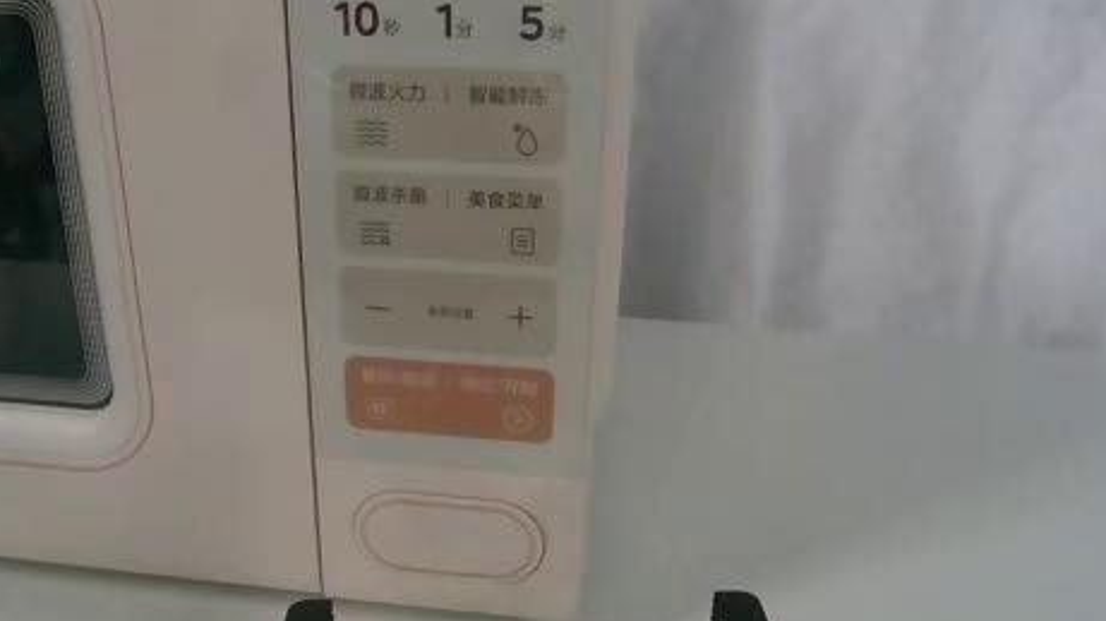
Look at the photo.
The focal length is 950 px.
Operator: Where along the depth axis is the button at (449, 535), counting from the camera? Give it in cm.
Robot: It's roughly 28.2 cm from the lens.
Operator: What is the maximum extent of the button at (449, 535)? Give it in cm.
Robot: Roughly 5.8 cm at its longest.
